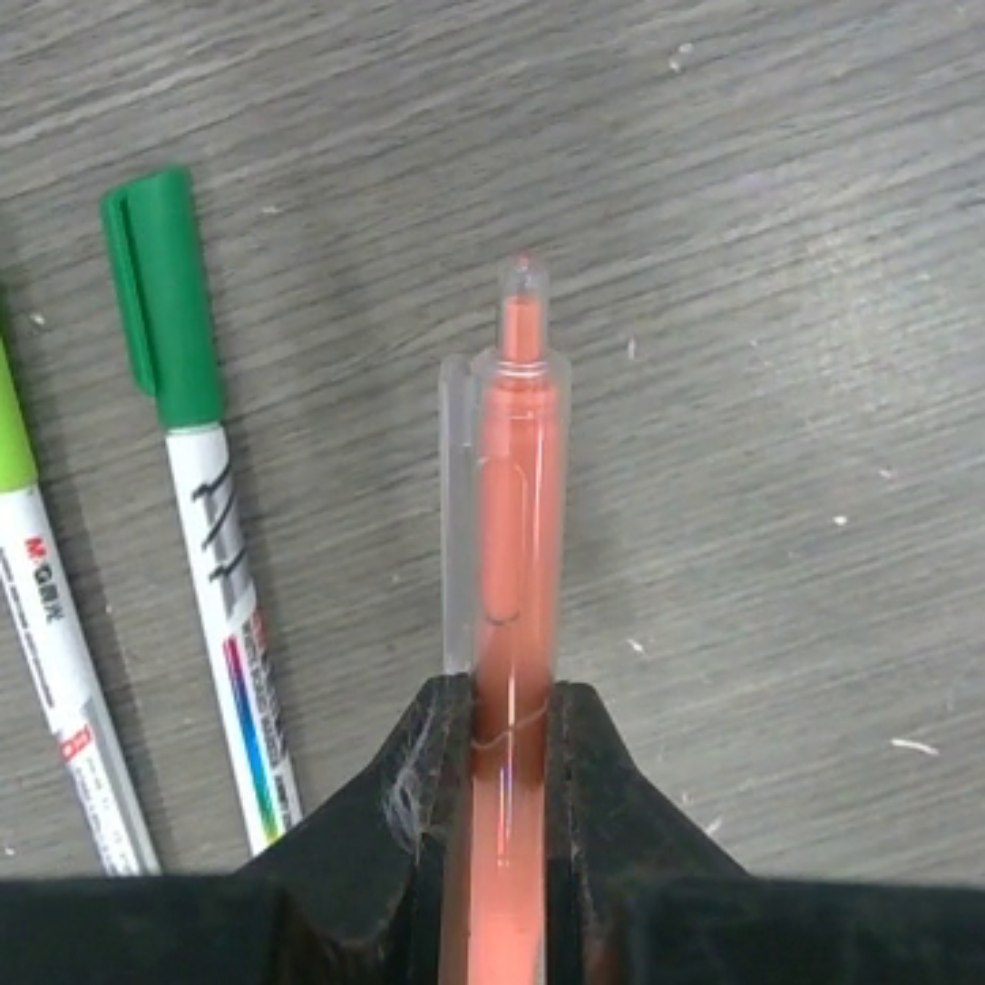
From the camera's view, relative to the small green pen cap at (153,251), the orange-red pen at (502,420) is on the right.
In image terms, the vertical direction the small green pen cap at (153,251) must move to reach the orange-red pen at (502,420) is down.
